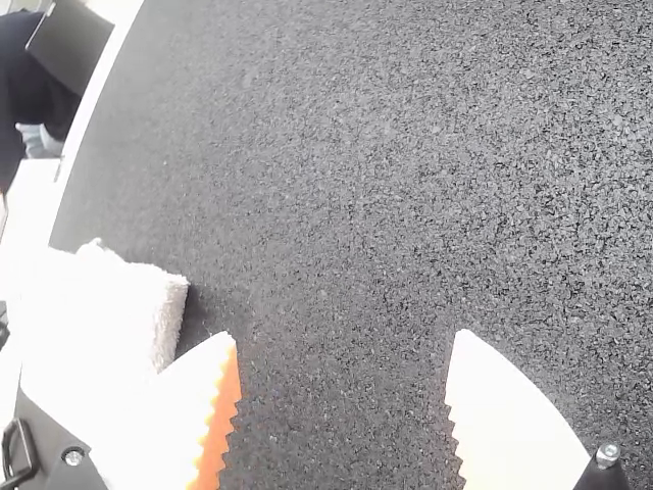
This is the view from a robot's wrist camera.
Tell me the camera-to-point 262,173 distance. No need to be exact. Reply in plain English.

Relative to the camera, point 262,173 sits at a depth of 284 millimetres.

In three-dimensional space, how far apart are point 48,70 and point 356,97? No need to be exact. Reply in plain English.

The direct distance between point 48,70 and point 356,97 works out to 1463 millimetres.

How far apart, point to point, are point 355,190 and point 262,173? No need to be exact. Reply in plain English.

Straight-line distance, point 355,190 to point 262,173: 73 millimetres.

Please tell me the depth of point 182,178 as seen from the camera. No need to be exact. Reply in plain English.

The camera is separated from point 182,178 by 356 millimetres.

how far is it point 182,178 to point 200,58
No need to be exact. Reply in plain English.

Point 182,178 and point 200,58 sit about 110 millimetres from each other.

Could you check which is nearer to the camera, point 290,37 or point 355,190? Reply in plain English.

When point 290,37 and point 355,190 are compared by distance to the camera, the closer is point 355,190.

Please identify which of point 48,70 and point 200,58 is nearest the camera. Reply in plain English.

From the camera's viewpoint, the closer of point 48,70 and point 200,58 is point 200,58.

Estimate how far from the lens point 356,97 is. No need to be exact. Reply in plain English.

Looking through the camera, point 356,97 is about 244 millimetres away.

